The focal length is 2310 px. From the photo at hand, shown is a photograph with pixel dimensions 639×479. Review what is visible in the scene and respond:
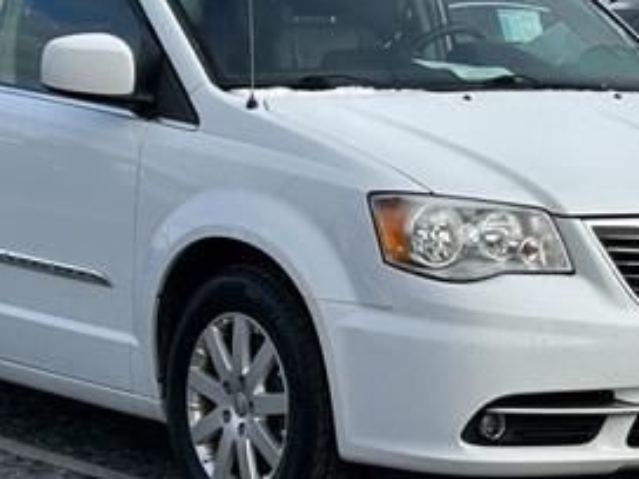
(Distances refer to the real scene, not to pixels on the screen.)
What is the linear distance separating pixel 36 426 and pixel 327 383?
2.06 meters

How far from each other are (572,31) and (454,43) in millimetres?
581

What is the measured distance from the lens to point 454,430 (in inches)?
227

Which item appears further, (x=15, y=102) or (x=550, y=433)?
(x=15, y=102)

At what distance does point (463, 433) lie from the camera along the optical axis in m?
5.78

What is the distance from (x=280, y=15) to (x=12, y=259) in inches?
43.6

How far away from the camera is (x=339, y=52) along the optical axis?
22.3 ft

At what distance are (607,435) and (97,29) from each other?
2141 millimetres

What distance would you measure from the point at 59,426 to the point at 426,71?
189 centimetres

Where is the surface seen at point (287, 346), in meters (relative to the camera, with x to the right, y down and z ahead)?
(-0.08, 0.28, 6.01)

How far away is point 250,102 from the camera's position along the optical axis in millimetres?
6394

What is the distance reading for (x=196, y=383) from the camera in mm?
6363

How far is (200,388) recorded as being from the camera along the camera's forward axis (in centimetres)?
636

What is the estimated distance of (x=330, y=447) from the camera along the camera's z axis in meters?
5.99

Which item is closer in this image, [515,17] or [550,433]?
[550,433]

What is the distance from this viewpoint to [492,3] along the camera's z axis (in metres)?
7.35

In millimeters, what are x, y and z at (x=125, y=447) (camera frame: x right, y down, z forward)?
(-619, 663, 7404)

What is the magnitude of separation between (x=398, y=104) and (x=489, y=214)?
72 centimetres

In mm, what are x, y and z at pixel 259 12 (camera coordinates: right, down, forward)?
(-178, -672, 6828)

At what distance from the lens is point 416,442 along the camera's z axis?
5.80 metres
